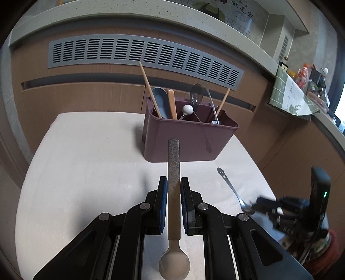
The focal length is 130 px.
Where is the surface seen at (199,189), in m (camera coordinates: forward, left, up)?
(0.240, -0.050, -0.085)

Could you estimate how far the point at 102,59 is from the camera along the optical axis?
23.9 centimetres

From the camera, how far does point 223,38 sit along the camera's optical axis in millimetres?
240

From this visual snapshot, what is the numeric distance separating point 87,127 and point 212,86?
0.374 m

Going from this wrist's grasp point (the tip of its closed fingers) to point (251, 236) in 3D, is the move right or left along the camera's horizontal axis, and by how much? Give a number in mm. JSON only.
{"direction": "right", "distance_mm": 41}

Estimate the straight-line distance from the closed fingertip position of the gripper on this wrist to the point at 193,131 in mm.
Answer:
116

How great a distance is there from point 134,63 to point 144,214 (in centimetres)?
32.6

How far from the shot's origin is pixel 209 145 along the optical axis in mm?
265

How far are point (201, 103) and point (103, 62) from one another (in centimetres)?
26.1

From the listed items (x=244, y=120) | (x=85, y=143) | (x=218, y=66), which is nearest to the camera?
(x=85, y=143)

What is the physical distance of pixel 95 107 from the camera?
32.1 centimetres

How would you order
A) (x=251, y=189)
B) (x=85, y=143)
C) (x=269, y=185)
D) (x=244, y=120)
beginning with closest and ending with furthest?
1. (x=85, y=143)
2. (x=251, y=189)
3. (x=244, y=120)
4. (x=269, y=185)

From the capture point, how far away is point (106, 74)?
0.908 feet

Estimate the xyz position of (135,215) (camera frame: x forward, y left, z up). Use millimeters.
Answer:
(68, 22, -41)

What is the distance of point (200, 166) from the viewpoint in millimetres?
288

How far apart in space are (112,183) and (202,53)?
37.0cm

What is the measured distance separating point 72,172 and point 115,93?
0.759ft

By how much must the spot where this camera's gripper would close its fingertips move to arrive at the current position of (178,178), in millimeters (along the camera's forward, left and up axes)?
(-17, -5, 6)

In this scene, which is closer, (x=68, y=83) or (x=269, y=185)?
(x=68, y=83)

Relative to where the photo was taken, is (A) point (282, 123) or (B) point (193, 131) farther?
(A) point (282, 123)

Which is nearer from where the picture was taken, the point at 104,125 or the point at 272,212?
the point at 272,212

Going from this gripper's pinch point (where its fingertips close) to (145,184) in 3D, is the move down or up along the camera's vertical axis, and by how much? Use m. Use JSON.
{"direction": "down", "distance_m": 0.032}

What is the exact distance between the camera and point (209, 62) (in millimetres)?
309

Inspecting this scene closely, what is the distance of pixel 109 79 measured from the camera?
29.2 centimetres

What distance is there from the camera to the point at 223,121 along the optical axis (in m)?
0.293

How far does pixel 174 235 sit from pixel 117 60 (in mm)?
353

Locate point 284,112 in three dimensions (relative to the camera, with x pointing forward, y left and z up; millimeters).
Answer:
(525, -619, 182)
